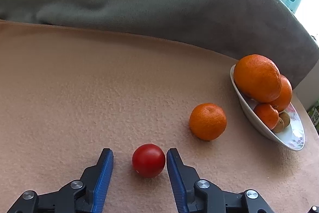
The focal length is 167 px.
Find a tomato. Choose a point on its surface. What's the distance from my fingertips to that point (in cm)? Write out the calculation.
Where the fingertips would meet: at (140, 153), depth ≈ 13.1 cm
Tomato: at (148, 160), depth ≈ 11.1 cm
Ahead = object depth − fingertip depth = 11.1 − 13.1 = -2.0 cm
Right of the fingertips ≈ 0.6 cm
Down from the fingertips ≈ 0.0 cm
Straight-line distance = √(ahead² + right² + down²) = √((-2.0)² + 0.6² + 0.0²) = 2.1 cm
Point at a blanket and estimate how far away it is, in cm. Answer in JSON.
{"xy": [48, 105], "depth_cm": 13.6}
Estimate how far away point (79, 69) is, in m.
0.17
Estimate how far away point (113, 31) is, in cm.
22.5
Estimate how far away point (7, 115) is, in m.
0.12
